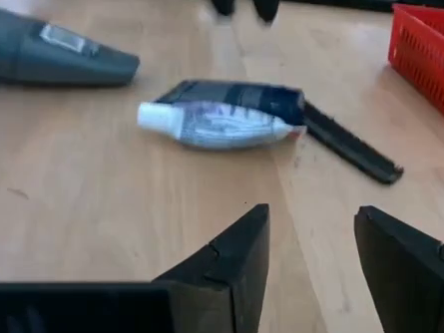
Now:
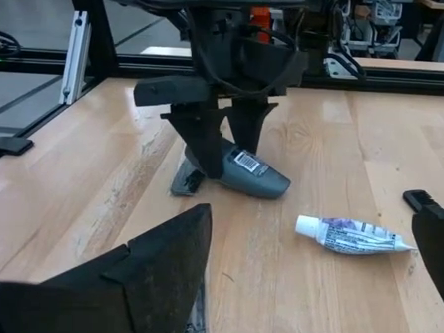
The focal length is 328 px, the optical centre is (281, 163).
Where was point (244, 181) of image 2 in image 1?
[59, 65]
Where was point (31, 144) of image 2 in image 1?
out of view
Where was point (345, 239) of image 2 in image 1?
[208, 128]
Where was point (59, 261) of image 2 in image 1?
out of view
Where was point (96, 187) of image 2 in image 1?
out of view
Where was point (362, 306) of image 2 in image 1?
[233, 209]
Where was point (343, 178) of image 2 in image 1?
[214, 74]
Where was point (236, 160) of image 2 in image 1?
[45, 36]
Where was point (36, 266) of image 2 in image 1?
out of view
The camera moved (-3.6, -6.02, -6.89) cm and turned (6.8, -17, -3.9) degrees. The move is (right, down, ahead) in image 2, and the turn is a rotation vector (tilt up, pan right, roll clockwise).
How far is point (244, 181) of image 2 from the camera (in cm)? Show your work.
In image 1: (59, 65)
Lens distortion: small
With the camera's turn undone = (59, 65) rotated by (-6.8, 17, 3.9) degrees = (189, 107)
Disparity in y = 107 - 181 = -74 px
Pixels from centre = 107 - 163 = -56 px
Depth = (focal length × move down - pixels from centre × move ahead) / disparity = (328 × (-6.02) - (-56) × (-6.89)) / (-74) = (-1974.56 - 385.84) / (-74) = -2360.4 / (-74) = 31.9 cm
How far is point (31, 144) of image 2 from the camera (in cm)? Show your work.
In image 1: out of view, so can't triangulate
Depth by eye ≈ 38.8 cm
